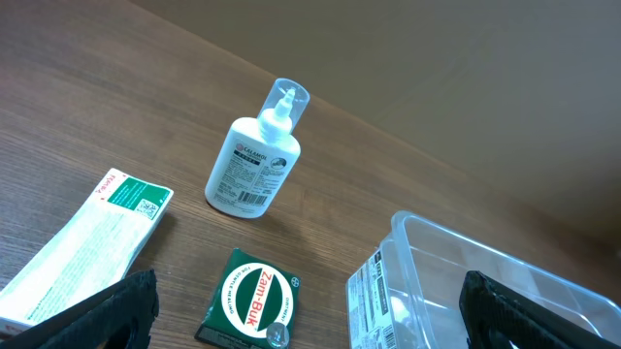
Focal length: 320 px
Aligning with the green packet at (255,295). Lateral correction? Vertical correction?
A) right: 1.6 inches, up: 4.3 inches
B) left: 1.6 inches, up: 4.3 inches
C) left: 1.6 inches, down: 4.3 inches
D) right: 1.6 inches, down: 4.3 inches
C)
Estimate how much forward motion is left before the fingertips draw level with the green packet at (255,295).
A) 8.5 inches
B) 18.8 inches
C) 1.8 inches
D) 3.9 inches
D)
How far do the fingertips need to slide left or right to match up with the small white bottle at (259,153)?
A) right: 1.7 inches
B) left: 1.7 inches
B)
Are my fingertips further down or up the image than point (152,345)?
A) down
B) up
B)
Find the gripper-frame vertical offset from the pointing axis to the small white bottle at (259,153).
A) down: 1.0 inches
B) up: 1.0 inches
A)
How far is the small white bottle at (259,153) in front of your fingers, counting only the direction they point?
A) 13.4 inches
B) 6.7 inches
B)
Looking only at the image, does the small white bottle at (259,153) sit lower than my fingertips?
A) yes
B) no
B)
